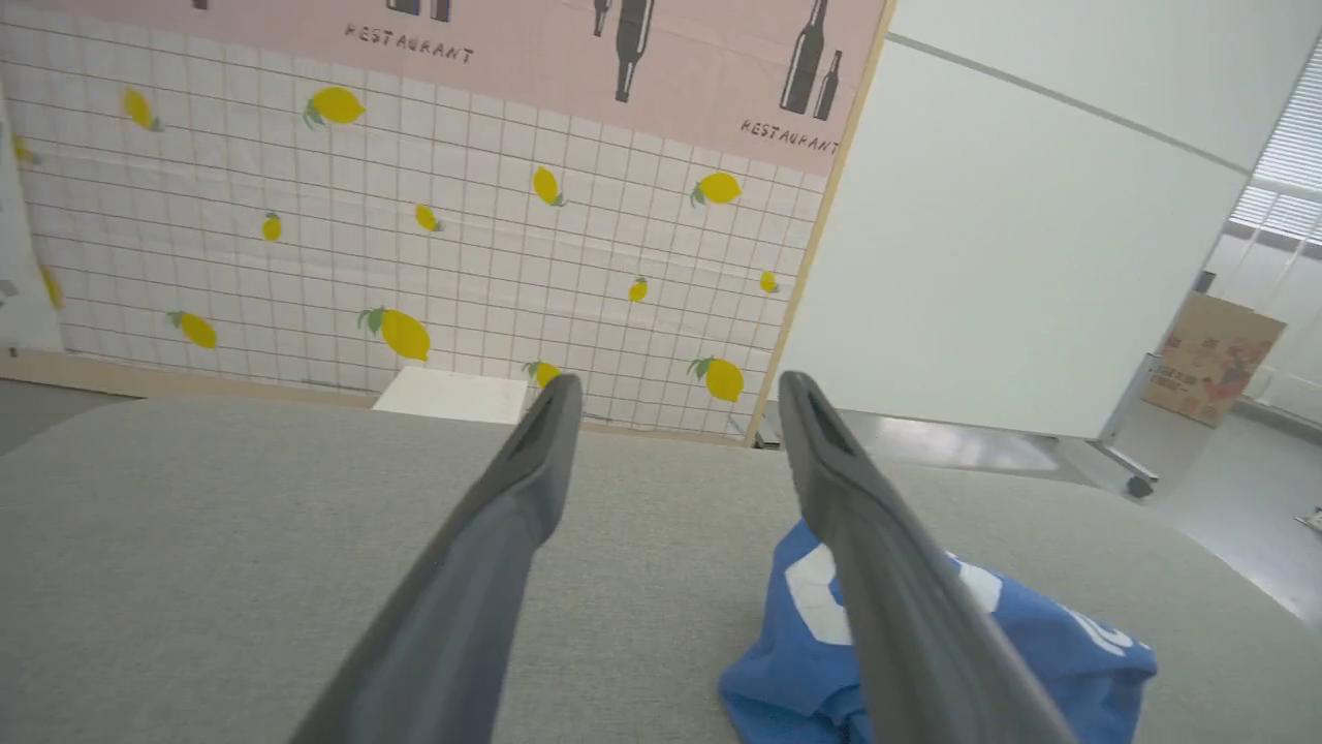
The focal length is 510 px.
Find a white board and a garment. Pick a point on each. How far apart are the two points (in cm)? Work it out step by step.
White board: pixel (1026, 220), depth ≈ 113.5 cm
Garment: pixel (791, 693), depth ≈ 21.7 cm
Offset in the image plane ≈ 90.5 cm
Depth offset = 113.5 − 21.7 = 91.8 cm
Total distance = √(offset in the image plane² + depth offset²) = √(90.5² + 91.8²) = 128.9 cm
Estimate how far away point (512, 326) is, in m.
0.897
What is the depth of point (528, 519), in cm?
8.0
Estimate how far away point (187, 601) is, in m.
0.235
